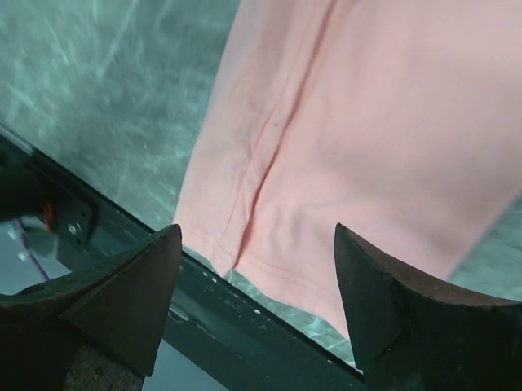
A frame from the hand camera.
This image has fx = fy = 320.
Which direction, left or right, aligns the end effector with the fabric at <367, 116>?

It's right for the fabric at <367, 116>.

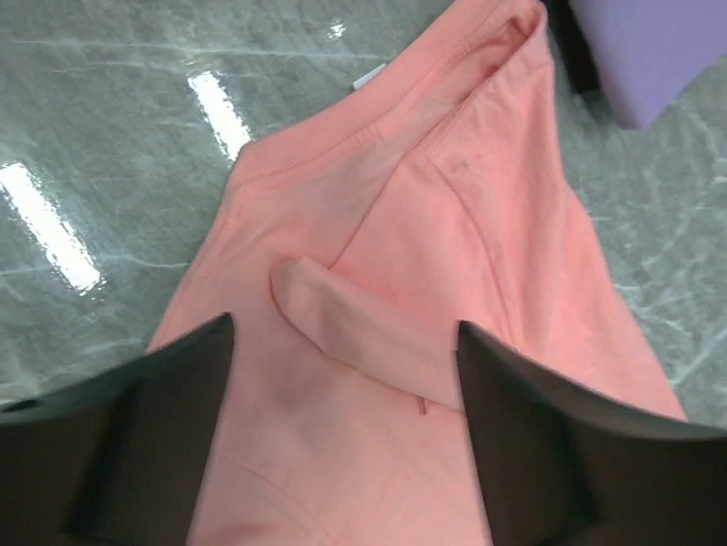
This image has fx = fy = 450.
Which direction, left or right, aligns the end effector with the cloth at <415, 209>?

It's right for the cloth at <415, 209>.

